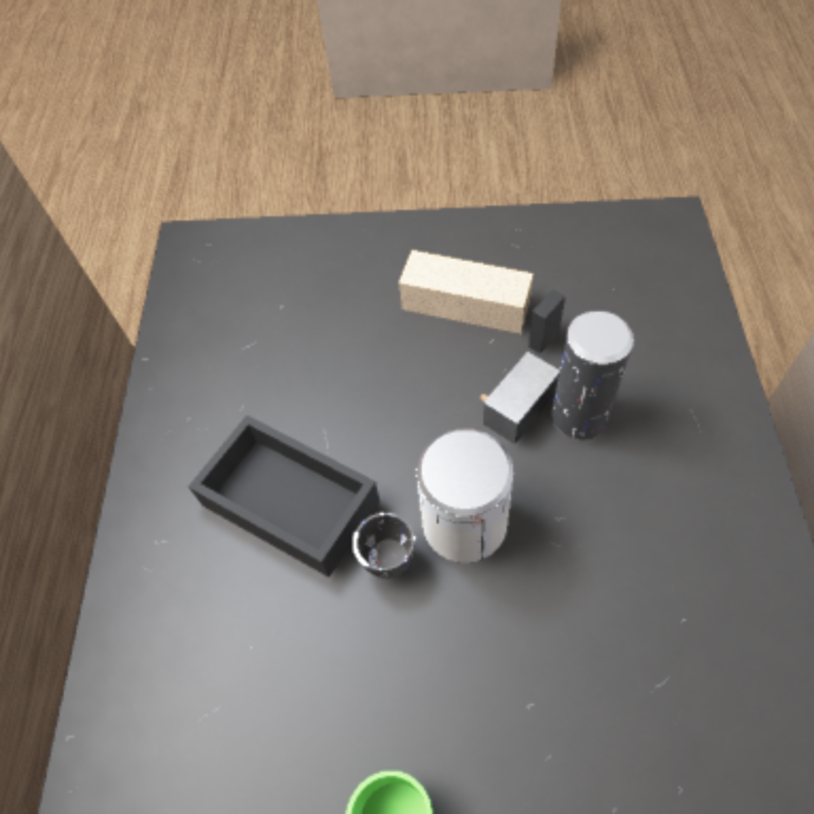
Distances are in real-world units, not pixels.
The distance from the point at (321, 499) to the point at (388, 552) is 80 millimetres.
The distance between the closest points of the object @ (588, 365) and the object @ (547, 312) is 56 millimetres.
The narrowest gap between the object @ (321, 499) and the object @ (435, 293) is 198 millimetres.
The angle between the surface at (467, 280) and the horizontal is 0 degrees.
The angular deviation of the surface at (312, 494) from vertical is 90 degrees.
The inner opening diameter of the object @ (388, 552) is 45 millimetres.
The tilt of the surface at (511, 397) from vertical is 90 degrees.
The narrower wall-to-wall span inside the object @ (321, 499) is 67 millimetres.
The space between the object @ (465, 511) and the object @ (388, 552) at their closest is 12 millimetres.
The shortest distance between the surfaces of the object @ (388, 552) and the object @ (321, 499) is 12 millimetres.
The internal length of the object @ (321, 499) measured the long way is 123 millimetres.
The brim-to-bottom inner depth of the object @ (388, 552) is 39 millimetres.
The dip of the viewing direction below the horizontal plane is 58 degrees.
